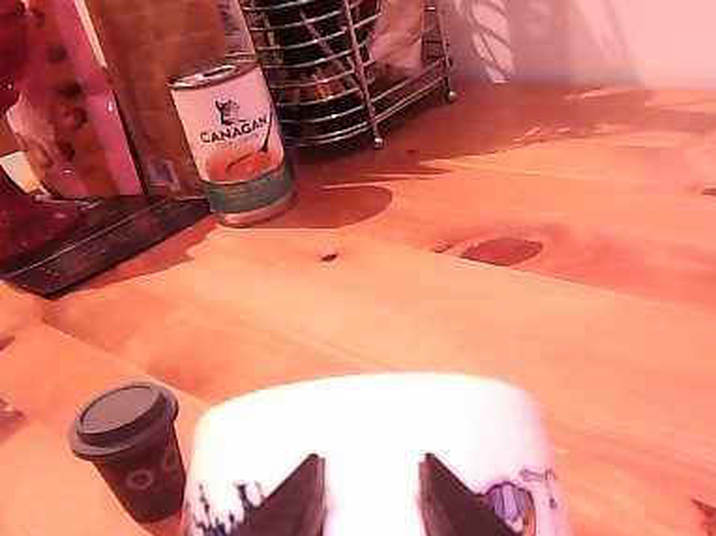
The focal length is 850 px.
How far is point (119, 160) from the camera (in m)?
0.598
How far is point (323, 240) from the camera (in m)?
0.468
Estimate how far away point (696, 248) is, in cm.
37.0
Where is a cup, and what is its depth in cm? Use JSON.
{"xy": [122, 431], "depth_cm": 27.4}
